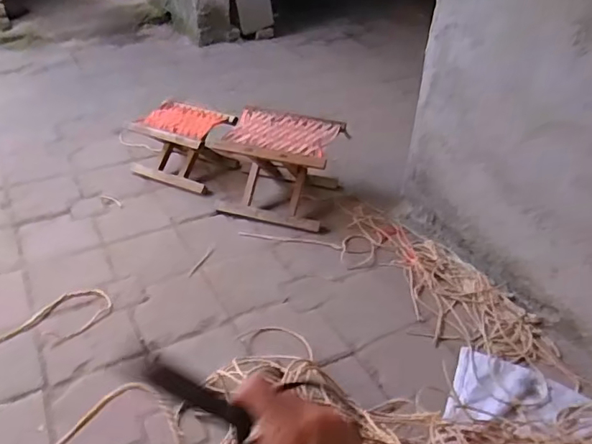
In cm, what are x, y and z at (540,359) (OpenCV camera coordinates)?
(55.6, 31.3, 122.4)

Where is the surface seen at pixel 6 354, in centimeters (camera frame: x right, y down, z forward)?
(-62.4, 28.5, 110.4)

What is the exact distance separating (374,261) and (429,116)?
412mm

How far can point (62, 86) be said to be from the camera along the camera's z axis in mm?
2286

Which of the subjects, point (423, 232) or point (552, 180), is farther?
point (423, 232)

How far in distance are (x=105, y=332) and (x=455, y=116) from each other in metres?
0.984

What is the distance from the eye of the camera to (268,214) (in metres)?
1.570

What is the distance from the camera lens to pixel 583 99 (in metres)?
1.038

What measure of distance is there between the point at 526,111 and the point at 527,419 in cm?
63.8

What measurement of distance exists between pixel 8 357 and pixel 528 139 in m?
1.220

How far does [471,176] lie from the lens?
4.443ft

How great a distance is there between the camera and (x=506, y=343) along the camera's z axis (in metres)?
1.246

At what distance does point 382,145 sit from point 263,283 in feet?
3.564

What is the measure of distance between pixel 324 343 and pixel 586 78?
0.748 m

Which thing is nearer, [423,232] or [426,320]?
[426,320]

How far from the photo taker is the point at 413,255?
1465 mm

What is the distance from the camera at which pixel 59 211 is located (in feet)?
5.133

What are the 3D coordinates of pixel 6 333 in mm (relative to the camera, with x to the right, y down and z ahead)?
(-655, 253, 1163)

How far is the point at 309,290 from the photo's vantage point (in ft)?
4.350

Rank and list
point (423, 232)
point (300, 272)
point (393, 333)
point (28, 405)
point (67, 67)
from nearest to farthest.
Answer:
point (28, 405) → point (393, 333) → point (300, 272) → point (423, 232) → point (67, 67)

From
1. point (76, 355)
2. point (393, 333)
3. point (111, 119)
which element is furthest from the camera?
point (111, 119)

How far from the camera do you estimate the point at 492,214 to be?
1.335 m

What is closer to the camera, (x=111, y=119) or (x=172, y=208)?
(x=172, y=208)
